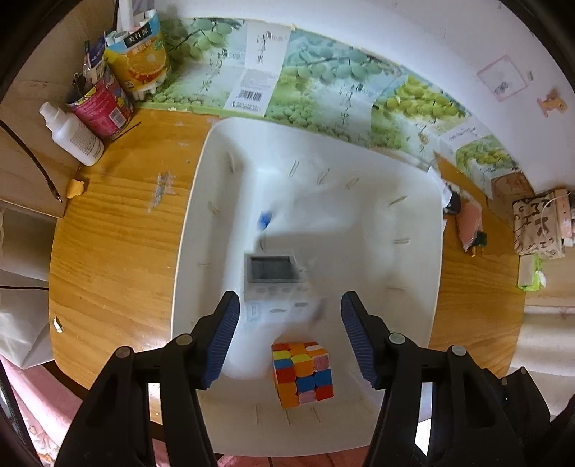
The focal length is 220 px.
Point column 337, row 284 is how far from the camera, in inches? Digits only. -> 9.9
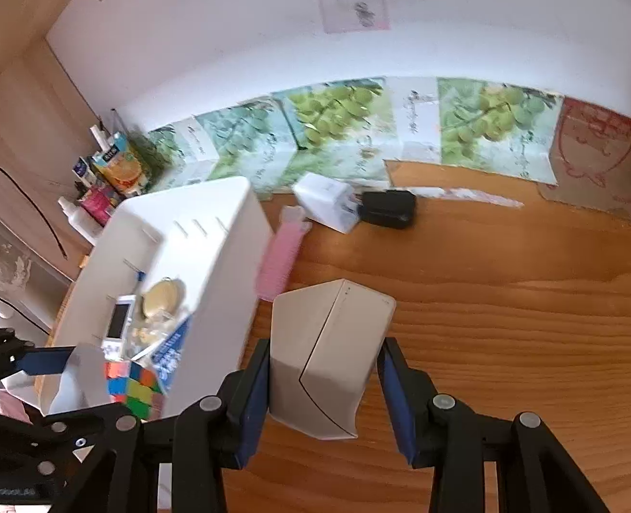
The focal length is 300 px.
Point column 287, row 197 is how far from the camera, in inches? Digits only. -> 14.7
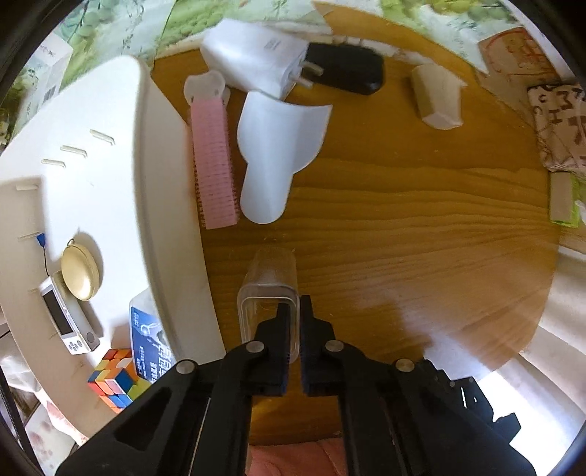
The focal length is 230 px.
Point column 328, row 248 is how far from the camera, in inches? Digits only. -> 6.5
